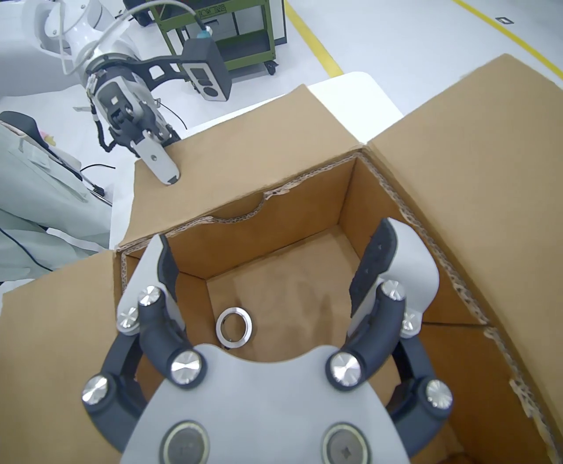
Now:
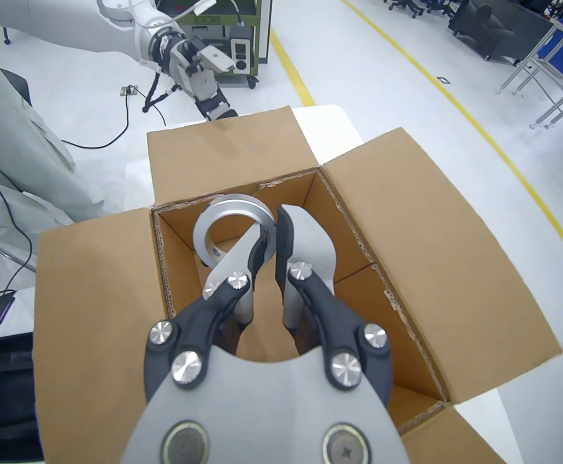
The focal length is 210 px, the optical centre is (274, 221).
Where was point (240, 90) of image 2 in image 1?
[259, 80]
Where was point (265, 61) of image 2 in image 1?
[283, 41]
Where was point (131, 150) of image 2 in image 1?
hidden
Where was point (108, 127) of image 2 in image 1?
hidden
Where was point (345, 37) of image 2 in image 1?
out of view
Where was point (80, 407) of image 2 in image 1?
out of view
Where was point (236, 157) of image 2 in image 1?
[177, 188]
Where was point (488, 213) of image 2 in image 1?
out of view
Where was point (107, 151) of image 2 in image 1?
hidden
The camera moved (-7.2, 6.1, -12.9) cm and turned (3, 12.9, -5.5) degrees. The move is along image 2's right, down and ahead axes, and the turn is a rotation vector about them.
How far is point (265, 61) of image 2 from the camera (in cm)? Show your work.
Match in image 1: (283, 41)
Lens distortion: too large to triangulate
Estimated depth ≈ 171.3 cm
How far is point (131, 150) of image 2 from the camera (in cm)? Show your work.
Match in image 1: hidden, so can't triangulate
Estimated depth ≈ 117.8 cm
